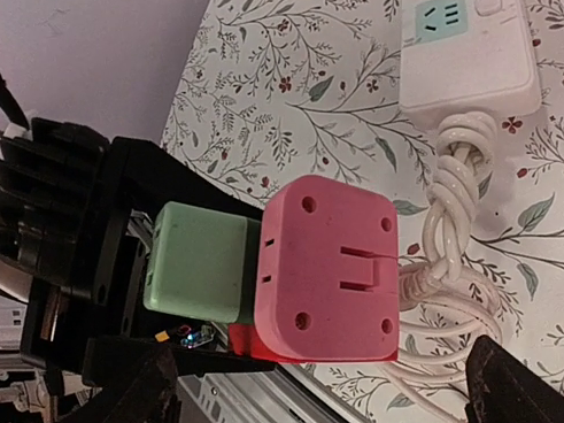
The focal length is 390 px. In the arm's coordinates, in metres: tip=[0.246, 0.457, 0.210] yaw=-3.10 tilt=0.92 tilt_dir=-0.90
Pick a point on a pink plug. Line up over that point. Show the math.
Pink plug: at (329, 268)
Spot straight below the gripper: (479, 301)
Gap right in the picture ≈ -0.017 m
Gap up in the picture ≈ 0.026 m
Picture right, in the arm's axes = (cos(yaw), sin(yaw)) = (cos(-3.10), sin(-3.10)) = (-0.999, -0.042)
Picture up, in the arm's axes = (-sin(yaw), cos(yaw)) = (0.042, -0.999)
Move = gap right * picture right + gap up * picture up = -0.017 * (-0.999, -0.042) + 0.026 * (0.042, -0.999) = (0.018, -0.025) m
Goal = tip + move = (0.246, 0.457) + (0.018, -0.025) = (0.264, 0.432) m
Length of the move = sqrt(0.018^2 + (-0.025)^2) = 0.031 m
Lined up already (within 0.02 m)? 0.031 >= 0.02, so no
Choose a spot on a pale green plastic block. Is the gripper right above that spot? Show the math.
Pale green plastic block: at (203, 261)
Spot straight below the gripper: (479, 301)
Gap right in the picture ≈ -0.053 m
Gap up in the picture ≈ 0.028 m
Picture right, in the arm's axes = (cos(yaw), sin(yaw)) = (cos(-3.10), sin(-3.10)) = (-0.999, -0.042)
Picture up, in the arm's axes = (-sin(yaw), cos(yaw)) = (0.042, -0.999)
Move = gap right * picture right + gap up * picture up = -0.053 * (-0.999, -0.042) + 0.028 * (0.042, -0.999) = (0.054, -0.026) m
Goal = tip + move = (0.246, 0.457) + (0.054, -0.026) = (0.300, 0.431) m
Length of the move = sqrt(0.054^2 + (-0.026)^2) = 0.060 m
Lined up (within 0.02 m)? 0.060 >= 0.02, so no
